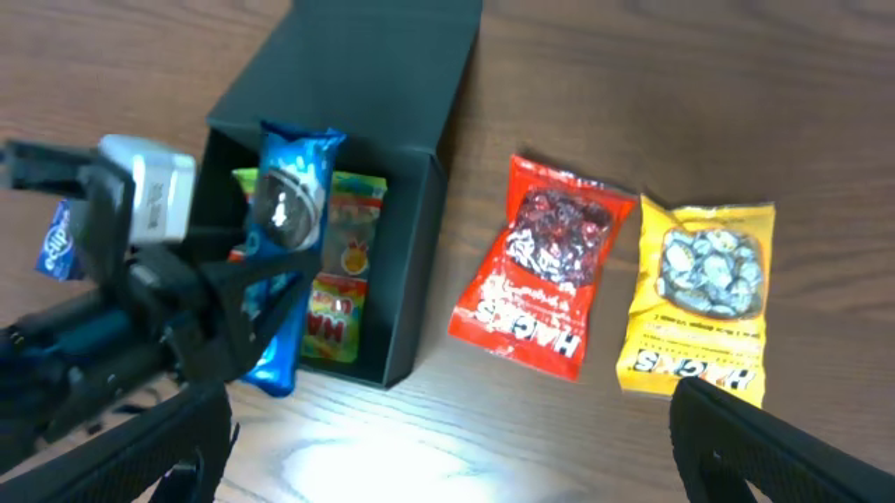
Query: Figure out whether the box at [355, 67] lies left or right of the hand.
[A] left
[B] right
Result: A
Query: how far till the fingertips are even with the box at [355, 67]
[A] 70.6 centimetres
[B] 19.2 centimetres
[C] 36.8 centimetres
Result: C
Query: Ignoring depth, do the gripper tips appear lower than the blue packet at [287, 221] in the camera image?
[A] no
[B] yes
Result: B
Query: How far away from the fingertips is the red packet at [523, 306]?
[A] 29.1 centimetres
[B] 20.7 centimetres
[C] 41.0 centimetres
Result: A
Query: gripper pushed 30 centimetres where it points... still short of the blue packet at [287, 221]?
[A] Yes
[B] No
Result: B
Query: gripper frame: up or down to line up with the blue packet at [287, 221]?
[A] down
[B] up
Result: A
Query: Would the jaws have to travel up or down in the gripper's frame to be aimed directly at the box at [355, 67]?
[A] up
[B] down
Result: A
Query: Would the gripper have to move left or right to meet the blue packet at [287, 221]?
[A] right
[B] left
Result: B
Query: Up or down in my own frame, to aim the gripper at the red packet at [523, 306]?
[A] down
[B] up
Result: A
